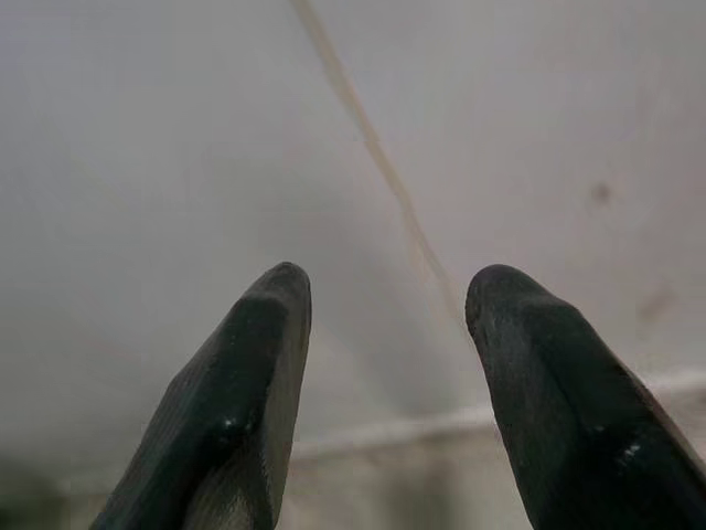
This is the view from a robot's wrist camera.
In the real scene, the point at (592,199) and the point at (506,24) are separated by 15.3 cm, point to point.
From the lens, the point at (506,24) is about 21.9 cm away.
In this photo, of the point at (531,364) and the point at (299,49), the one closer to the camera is the point at (531,364).
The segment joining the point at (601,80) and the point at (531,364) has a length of 23.7 cm.
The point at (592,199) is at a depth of 31.6 cm.
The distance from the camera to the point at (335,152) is 27.9 cm.
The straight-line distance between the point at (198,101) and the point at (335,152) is 8.4 cm.
